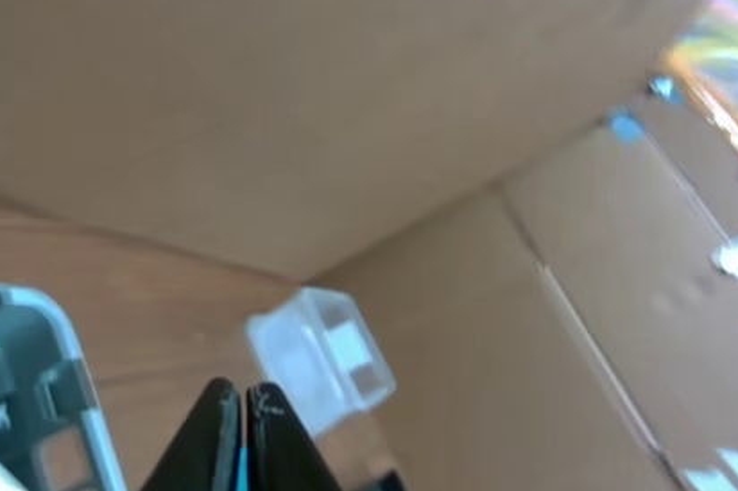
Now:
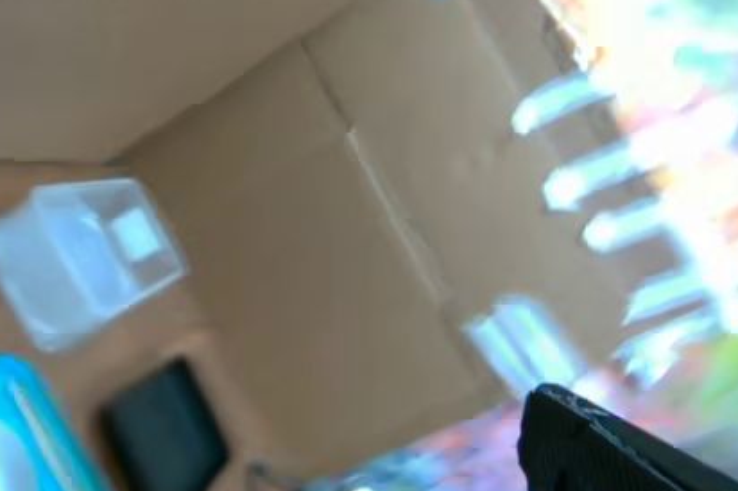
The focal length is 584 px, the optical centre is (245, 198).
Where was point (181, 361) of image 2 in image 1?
[393, 475]
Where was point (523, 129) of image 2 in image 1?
[735, 271]
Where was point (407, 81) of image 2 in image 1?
[601, 221]
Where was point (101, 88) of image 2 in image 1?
[347, 210]
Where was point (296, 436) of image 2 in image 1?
out of view
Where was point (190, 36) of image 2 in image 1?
[428, 170]
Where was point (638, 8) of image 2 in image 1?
out of view
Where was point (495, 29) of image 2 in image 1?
[691, 175]
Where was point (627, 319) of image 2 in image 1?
out of view
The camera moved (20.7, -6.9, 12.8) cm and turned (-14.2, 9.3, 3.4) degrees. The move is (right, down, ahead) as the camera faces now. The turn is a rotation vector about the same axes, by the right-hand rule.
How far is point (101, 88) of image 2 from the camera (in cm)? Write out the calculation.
Same point in image 1: (347, 210)
Lens distortion: small
With the camera's turn undone = (347, 210) rotated by (14.2, -9.3, -3.4) degrees = (248, 60)
Parallax in x = 248 − 101 = 147 px
Pixels from centre = 248 − 245 = 3 px
Depth = (focal length × move right − pixels from centre × move ahead) ÷ parallax = (584 × 20.7 − 3 × 12.8) ÷ 147 = (12088.8 − 38.4) ÷ 147 = 12050.4 ÷ 147 = 82.0 cm
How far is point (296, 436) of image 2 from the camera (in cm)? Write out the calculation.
Same point in image 1: out of view, so can't triangulate
Depth by eye ≈ 119.5 cm
